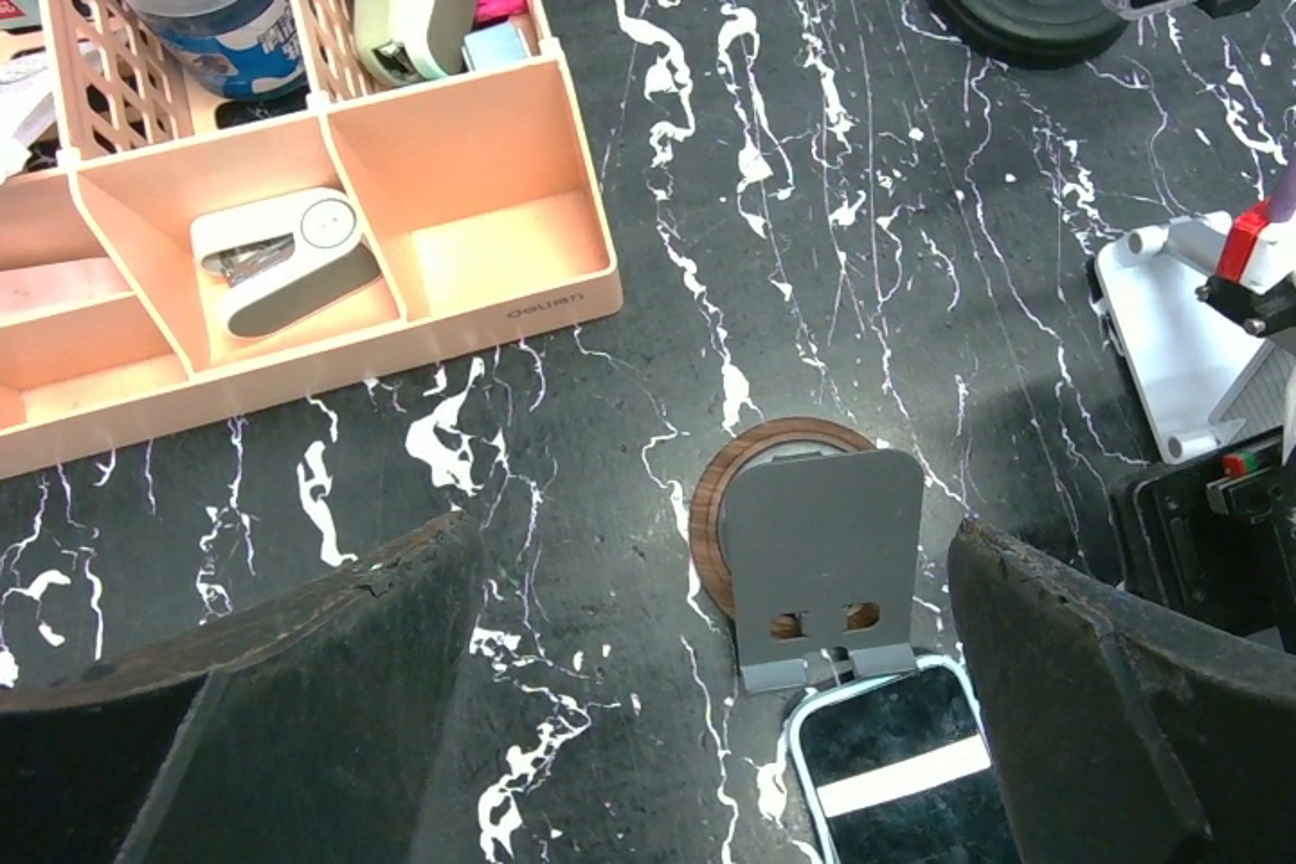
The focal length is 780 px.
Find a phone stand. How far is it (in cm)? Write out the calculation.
Position in the image: (816, 512)
Edges: (732, 576), (917, 562)
Span in the image = sqrt((917 - 732)^2 + (576 - 562)^2) = 186 px
True span: about 6.8 cm
Distance from the camera = focal length * true span / span in the image = 780 * 6.8 / 186 = 28.5 cm
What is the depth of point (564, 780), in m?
0.30
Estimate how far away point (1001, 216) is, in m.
0.36
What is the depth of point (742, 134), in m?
0.36
